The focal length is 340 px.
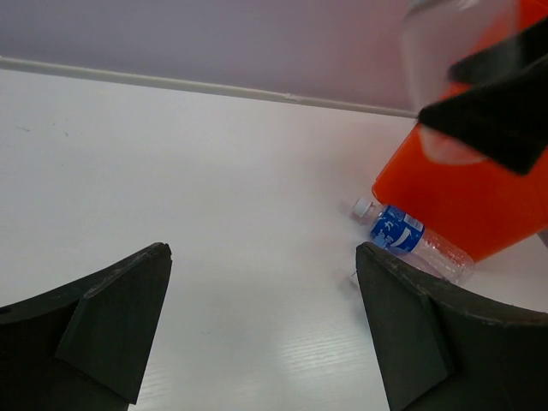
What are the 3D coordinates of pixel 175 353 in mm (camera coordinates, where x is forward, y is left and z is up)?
(379, 115, -162)

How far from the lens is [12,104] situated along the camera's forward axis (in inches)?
19.85

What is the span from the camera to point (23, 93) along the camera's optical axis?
522 millimetres

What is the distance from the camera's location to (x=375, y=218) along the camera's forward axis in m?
0.558

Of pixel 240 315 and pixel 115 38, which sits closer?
pixel 240 315

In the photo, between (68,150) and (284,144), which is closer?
(68,150)

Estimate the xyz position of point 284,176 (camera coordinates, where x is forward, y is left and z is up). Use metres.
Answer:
(0.591, -0.015, 0.059)

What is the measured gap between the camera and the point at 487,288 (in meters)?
0.589

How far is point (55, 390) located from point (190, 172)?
1.562 feet

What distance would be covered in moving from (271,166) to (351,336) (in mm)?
308

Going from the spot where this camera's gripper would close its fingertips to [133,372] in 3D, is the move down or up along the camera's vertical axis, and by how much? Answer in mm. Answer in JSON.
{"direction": "down", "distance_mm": 39}

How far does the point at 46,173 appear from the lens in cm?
45.6

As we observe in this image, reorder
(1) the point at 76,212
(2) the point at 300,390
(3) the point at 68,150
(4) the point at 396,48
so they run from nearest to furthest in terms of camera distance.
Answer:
(2) the point at 300,390, (1) the point at 76,212, (3) the point at 68,150, (4) the point at 396,48

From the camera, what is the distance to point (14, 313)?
7.4cm

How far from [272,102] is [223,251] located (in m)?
0.376

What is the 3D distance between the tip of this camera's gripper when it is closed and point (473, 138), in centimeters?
16.7

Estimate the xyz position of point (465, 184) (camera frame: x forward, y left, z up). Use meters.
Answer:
(0.509, -0.289, 0.040)

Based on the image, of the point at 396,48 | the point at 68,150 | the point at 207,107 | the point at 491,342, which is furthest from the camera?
the point at 396,48

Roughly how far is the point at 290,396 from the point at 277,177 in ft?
1.105

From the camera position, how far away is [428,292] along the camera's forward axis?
0.285 feet

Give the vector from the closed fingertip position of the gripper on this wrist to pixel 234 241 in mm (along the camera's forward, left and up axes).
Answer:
(337, 55, -28)

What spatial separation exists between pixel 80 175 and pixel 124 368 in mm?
441

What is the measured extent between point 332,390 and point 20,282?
384 mm

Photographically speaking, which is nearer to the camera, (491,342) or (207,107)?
(491,342)

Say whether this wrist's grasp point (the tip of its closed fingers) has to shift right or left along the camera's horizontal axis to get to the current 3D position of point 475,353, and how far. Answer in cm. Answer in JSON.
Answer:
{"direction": "right", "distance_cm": 4.2}

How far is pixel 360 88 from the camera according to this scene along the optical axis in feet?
2.554

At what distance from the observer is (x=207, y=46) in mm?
626
